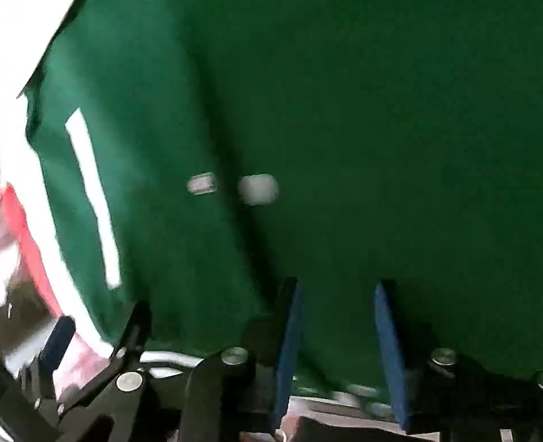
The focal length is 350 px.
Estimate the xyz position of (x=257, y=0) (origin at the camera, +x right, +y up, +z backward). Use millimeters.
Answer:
(-8, 77, -107)

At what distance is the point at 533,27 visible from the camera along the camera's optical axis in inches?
2.56

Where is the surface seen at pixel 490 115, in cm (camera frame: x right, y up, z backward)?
(6.2, 3.0, -8.3)

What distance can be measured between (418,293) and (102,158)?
19.0cm

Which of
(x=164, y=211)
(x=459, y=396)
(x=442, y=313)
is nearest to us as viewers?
(x=459, y=396)

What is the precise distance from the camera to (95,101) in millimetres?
183

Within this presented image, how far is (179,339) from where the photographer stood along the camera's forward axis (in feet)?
0.73

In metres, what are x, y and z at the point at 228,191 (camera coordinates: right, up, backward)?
(-0.018, 0.012, -0.149)

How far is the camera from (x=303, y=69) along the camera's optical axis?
110mm

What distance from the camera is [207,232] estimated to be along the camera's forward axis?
0.546ft

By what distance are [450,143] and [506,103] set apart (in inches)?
0.85

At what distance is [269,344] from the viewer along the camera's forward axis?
0.09 meters

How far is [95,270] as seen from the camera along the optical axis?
27.0 centimetres

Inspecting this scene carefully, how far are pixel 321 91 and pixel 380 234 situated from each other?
0.175ft

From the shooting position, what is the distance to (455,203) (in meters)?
0.10

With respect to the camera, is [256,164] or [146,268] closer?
[256,164]

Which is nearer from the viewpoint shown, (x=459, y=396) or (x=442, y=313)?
(x=459, y=396)

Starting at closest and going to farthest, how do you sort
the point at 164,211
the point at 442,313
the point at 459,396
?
1. the point at 459,396
2. the point at 442,313
3. the point at 164,211

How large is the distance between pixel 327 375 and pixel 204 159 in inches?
4.62

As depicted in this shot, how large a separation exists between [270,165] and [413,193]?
55 mm

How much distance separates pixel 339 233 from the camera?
0.421 feet

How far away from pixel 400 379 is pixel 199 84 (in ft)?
0.42
